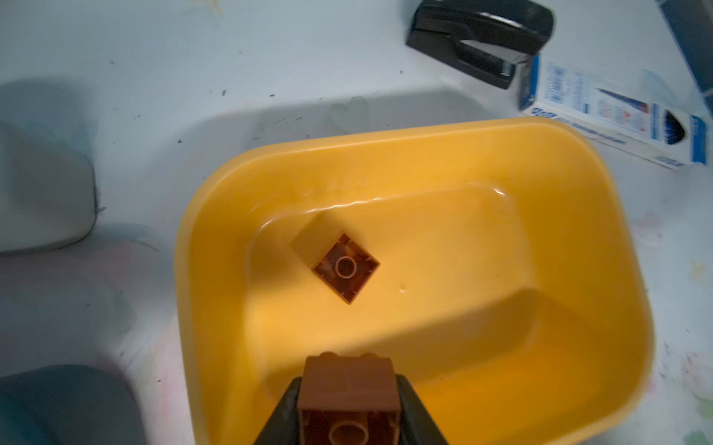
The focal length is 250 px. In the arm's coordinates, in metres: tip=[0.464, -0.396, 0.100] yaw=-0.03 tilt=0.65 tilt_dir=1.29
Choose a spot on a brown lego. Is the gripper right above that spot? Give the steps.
Brown lego: pixel (347, 401)
Where the gripper would land: (346, 384)
Offset right in the picture ≈ -0.003 m
Offset up in the picture ≈ 0.003 m
Picture right, in the arm's axes = (cos(yaw), sin(yaw)) = (cos(-0.03), sin(-0.03)) = (1.000, -0.030)
Picture up, in the arm's axes = (-sin(yaw), cos(yaw)) = (0.030, 1.000)
Move = offset right * picture right + offset up * picture up = -0.003 * (1.000, -0.030) + 0.003 * (0.030, 1.000) = (-0.003, 0.003) m
Goal = tip + move = (0.464, -0.396) + (-0.003, 0.003) = (0.461, -0.393) m
Length of the move = sqrt((-0.003)^2 + 0.003^2) = 0.004 m
Lined up (within 0.02 m)? 0.004 < 0.02, so yes
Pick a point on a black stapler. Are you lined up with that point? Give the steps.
Black stapler: pixel (481, 36)
Where the gripper would land: (346, 384)
Offset right in the picture ≈ 0.116 m
Offset up in the picture ≈ 0.212 m
Picture right, in the arm's axes = (cos(yaw), sin(yaw)) = (cos(-0.03), sin(-0.03)) = (1.000, -0.030)
Picture up, in the arm's axes = (-sin(yaw), cos(yaw)) = (0.030, 1.000)
Move = offset right * picture right + offset up * picture up = 0.116 * (1.000, -0.030) + 0.212 * (0.030, 1.000) = (0.122, 0.209) m
Goal = tip + move = (0.464, -0.396) + (0.122, 0.209) = (0.586, -0.187) m
Length of the move = sqrt(0.122^2 + 0.209^2) = 0.242 m
Lined up (within 0.02 m)? 0.242 >= 0.02, so no
